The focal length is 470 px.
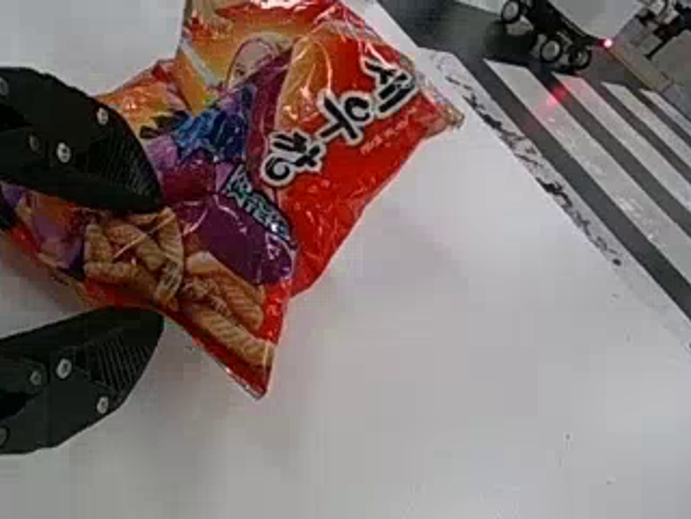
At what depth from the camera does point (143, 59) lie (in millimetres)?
324

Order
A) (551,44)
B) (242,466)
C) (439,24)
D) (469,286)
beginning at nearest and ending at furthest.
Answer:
(242,466) < (469,286) < (439,24) < (551,44)

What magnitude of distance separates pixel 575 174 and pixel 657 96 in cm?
352.6

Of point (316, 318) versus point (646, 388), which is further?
point (646, 388)

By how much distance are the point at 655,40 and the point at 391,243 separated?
23.050ft

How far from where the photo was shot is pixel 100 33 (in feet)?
1.026

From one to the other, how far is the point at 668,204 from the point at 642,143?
821 millimetres

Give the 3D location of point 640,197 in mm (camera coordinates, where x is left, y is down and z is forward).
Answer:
(-1808, -380, 3009)

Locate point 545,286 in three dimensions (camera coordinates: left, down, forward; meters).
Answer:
(-0.155, 0.021, 0.378)

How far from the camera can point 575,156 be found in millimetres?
2901

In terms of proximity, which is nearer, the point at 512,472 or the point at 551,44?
the point at 512,472

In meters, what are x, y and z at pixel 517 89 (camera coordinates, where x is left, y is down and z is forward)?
(-1.122, -1.118, 3.160)

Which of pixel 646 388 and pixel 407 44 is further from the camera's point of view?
pixel 407 44

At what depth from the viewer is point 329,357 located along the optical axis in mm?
243

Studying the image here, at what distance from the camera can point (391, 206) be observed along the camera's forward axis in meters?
0.350

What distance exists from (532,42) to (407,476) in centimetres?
471.2

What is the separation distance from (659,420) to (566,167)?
2.668 meters

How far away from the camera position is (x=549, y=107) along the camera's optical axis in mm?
3252

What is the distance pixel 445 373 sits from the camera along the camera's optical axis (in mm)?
274

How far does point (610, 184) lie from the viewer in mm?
2886

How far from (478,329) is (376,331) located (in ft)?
0.261

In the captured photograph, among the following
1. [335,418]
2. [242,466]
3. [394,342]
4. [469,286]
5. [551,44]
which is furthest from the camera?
[551,44]

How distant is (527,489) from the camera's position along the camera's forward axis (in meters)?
0.251
